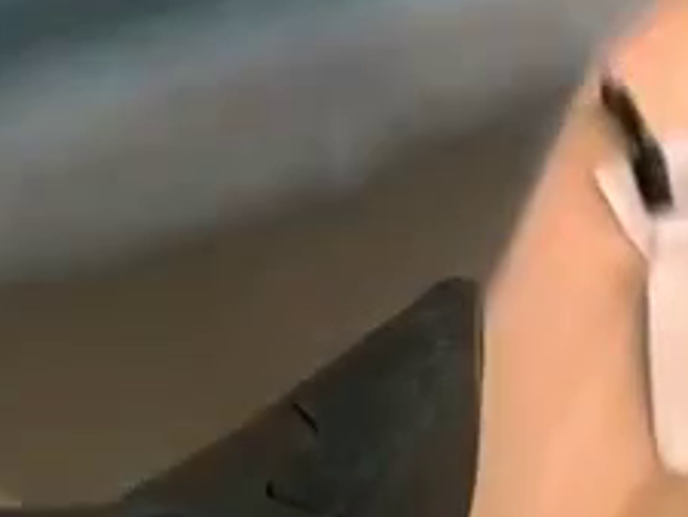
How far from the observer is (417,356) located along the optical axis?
3.32 inches

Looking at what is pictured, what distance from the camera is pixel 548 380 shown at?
0.37 m

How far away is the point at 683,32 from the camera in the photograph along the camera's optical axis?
1.431ft

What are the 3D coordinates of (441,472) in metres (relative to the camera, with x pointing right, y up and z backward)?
(0.008, -0.017, -0.083)

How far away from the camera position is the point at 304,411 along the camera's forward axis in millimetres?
76

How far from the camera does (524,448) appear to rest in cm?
36.1

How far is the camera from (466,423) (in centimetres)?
9.3

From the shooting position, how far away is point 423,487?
0.08 m

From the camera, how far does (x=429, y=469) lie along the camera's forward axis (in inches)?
3.06

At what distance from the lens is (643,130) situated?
40.9cm
